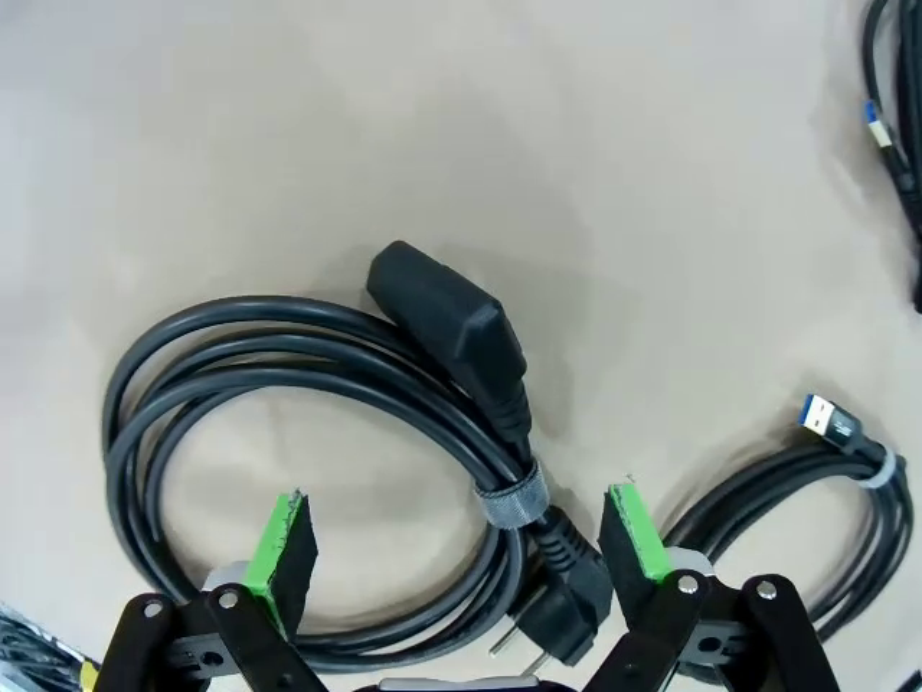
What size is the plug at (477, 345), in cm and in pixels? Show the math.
True span ≈ 5.2 cm
Opposite edges: (385, 248), (527, 398)
Span in pixels = sqrt((527 - 385)^2 + (398 - 248)^2) = 207 px
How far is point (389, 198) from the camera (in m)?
0.134
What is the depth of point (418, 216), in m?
0.137
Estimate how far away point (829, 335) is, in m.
0.160
